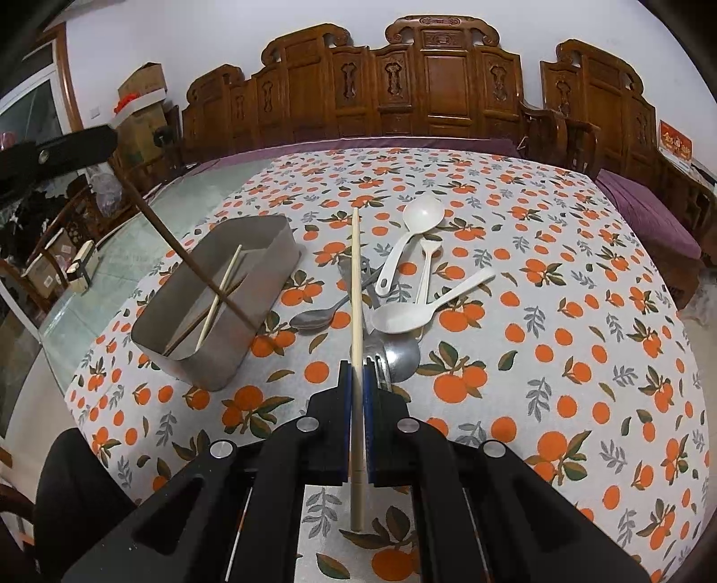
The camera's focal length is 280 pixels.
does the surface at <174, 395> exceed 100 mm in distance from the camera
Yes
Length of the straight line joining the surface at <386, 471> and the surface at <174, 395>?
250 mm
Determine whether the surface at <251, 102> is located at a distance greater than 3000 mm from the camera.
No
Is the surface at <177, 402> more in the foreground than the surface at <386, 471>?
No
In the actual world, the surface at <158, 393> is how far from the surface at <260, 389>?
126 mm
Could you figure out which of the surface at <260, 389> and the surface at <325, 132> is farther away?
The surface at <325, 132>
Need depth of the surface at <158, 393> from the camera.
223 mm
